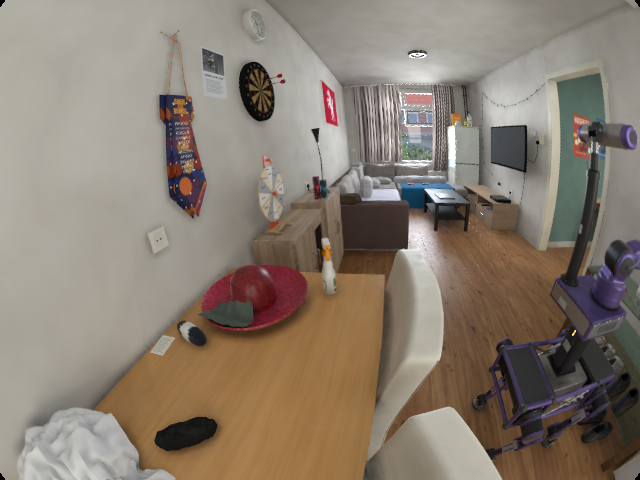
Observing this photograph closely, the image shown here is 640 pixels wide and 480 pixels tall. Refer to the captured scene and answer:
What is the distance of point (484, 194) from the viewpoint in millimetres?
3451

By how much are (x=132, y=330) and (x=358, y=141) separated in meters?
5.508

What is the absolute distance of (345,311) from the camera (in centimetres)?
83.2

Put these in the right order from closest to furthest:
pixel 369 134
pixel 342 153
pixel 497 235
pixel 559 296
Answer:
pixel 559 296 < pixel 497 235 < pixel 342 153 < pixel 369 134

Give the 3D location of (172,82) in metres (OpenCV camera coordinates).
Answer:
(-0.631, -0.674, 0.726)

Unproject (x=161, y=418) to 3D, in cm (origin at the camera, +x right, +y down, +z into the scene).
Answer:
(-43.2, 48.7, 41.7)

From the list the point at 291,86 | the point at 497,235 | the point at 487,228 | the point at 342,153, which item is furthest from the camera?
the point at 342,153

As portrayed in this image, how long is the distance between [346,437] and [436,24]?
3.371 metres

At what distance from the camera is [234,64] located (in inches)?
43.91

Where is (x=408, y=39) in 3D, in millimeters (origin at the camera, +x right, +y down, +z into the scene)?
(1158, -2623, 2187)

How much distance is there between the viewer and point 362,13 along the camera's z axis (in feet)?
5.329

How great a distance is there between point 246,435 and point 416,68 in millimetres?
5082

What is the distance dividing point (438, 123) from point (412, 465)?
5.867 metres

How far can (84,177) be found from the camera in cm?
44.9

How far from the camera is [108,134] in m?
0.507

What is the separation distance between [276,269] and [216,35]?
1361 mm

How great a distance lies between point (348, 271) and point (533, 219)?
282.0cm

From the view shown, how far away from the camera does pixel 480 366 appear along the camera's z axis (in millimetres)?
1164

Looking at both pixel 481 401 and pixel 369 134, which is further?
pixel 369 134

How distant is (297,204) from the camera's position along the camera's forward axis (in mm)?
2020

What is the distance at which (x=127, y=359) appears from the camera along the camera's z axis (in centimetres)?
57.1

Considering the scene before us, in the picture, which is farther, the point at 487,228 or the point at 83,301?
the point at 487,228
